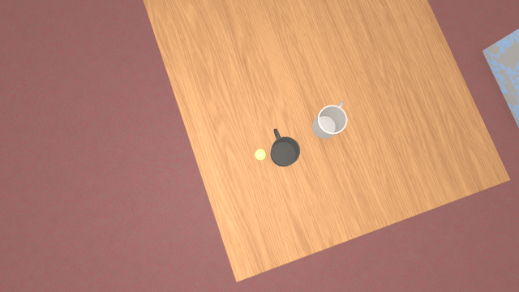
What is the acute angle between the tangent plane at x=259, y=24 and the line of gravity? 90 deg
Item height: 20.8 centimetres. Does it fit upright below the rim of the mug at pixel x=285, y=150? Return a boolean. false
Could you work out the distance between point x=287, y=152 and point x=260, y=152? 10.5 centimetres
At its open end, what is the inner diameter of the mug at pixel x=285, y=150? 9.2 centimetres
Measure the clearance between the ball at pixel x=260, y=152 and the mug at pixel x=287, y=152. 1.6 centimetres
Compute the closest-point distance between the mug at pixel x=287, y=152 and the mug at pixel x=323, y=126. 8.7 centimetres
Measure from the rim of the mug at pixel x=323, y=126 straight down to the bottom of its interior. 12.3 centimetres
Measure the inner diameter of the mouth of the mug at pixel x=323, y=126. 8.8 centimetres
